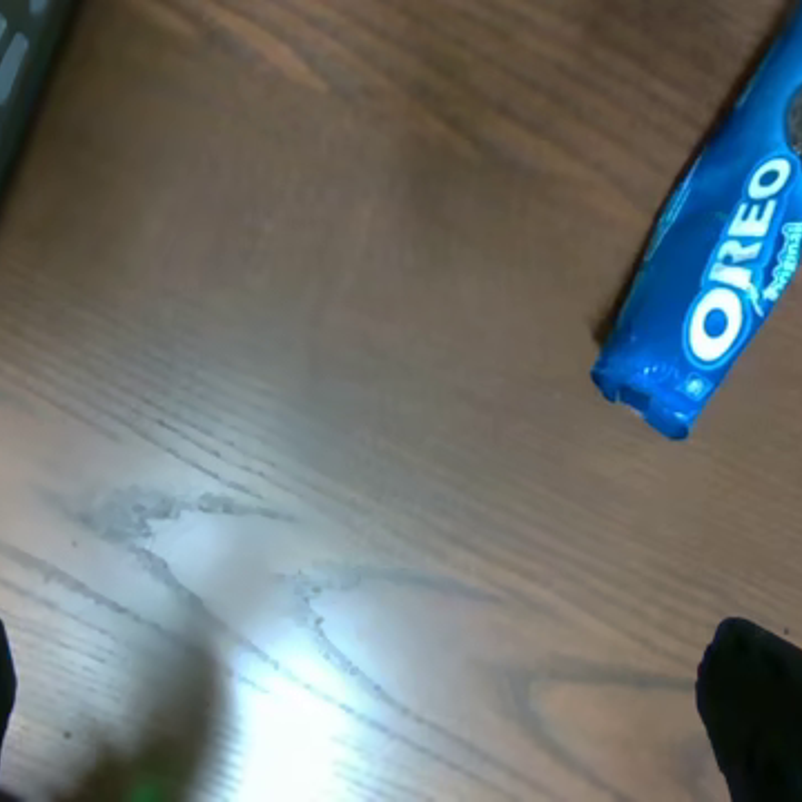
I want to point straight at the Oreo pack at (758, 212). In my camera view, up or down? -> Up
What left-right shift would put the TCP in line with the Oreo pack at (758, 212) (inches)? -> Right by 6.5 inches
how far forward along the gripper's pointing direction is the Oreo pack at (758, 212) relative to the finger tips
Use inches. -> 8.8 inches
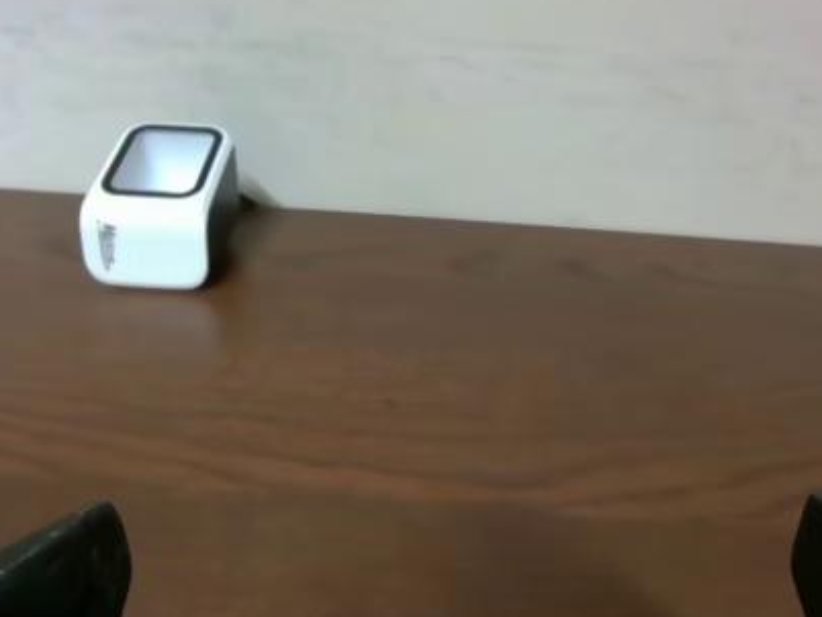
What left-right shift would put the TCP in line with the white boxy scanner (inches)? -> Left by 7.7 inches
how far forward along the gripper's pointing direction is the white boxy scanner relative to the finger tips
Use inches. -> 14.2 inches
